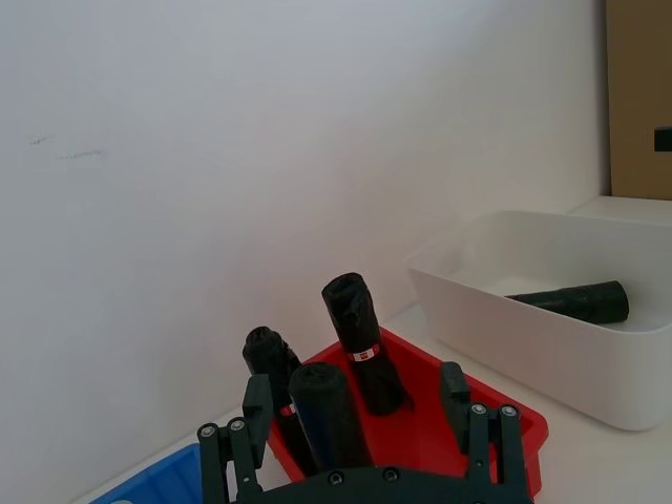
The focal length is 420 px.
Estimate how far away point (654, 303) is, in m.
0.46
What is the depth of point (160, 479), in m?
0.38
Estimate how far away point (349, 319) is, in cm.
39.4
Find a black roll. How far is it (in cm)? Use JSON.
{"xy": [347, 296], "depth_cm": 39.5}
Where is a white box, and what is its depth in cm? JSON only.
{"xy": [610, 372], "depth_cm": 32.6}
